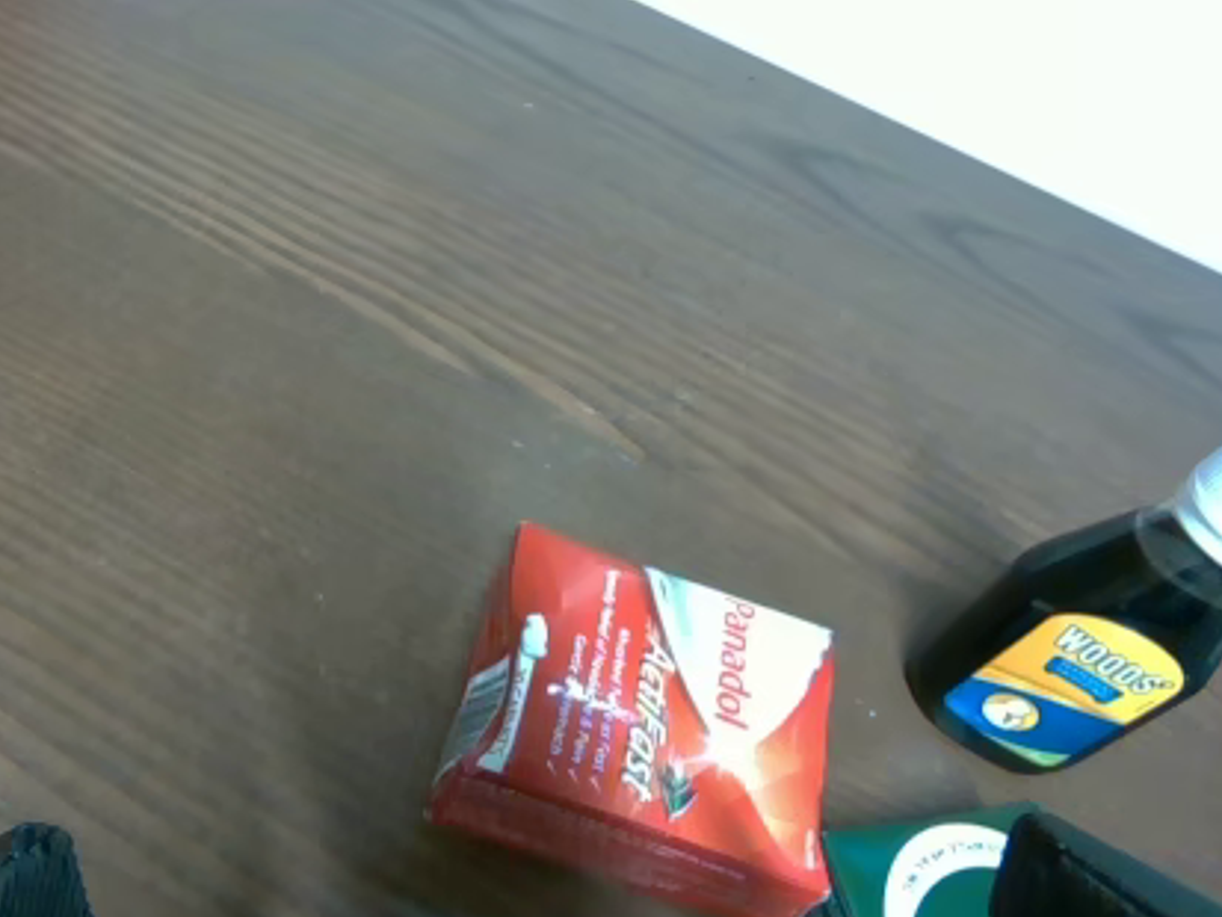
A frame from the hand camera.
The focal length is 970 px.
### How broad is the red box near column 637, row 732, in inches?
Maybe 3 in.

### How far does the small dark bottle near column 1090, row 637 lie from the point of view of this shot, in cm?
23 cm.

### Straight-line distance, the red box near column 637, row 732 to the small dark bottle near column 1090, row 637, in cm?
Estimated: 12 cm.

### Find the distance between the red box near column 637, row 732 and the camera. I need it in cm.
Roughly 21 cm.

